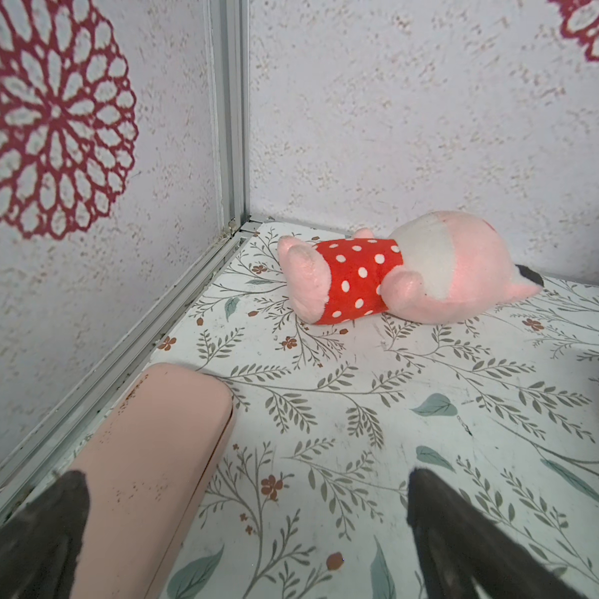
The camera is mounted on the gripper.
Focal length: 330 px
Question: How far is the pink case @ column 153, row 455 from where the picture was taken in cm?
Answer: 18.9

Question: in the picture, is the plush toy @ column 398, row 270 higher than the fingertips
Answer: yes

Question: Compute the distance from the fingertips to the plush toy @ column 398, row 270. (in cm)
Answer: 21.5

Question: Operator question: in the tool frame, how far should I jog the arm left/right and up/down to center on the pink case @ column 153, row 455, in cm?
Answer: 5.3 to the left / 7.2 down

